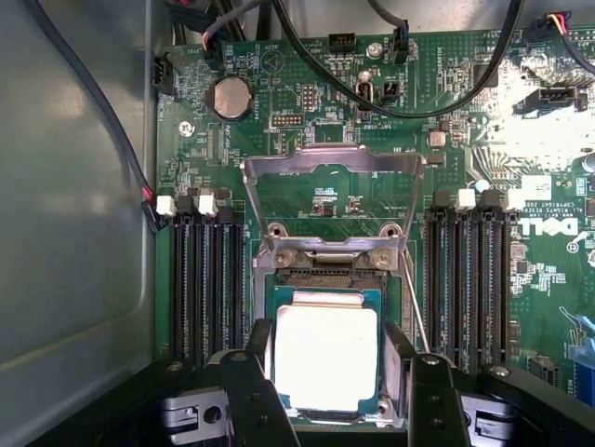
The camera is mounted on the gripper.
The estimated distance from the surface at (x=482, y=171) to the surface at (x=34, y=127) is 180 mm.
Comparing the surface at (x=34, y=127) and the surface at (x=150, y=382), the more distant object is the surface at (x=34, y=127).
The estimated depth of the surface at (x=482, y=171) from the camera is 171 mm.
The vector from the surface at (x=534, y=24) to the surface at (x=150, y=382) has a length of 204 mm.
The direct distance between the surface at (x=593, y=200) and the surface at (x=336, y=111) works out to 125 mm.
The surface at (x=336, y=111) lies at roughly 179 mm from the camera.
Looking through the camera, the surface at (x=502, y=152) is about 170 mm away.
